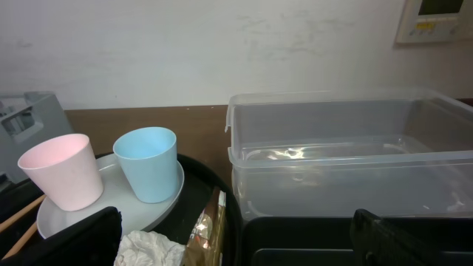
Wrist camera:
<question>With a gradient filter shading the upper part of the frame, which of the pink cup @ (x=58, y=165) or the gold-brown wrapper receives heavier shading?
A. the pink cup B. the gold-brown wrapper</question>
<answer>A.</answer>
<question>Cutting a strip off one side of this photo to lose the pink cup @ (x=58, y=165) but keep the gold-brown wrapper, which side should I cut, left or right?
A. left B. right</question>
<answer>A.</answer>
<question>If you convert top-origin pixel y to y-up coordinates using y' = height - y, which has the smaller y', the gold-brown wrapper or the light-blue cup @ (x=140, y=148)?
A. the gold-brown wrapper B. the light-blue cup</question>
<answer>A.</answer>
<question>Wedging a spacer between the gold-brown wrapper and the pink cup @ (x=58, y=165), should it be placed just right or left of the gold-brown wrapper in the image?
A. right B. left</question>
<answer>B.</answer>
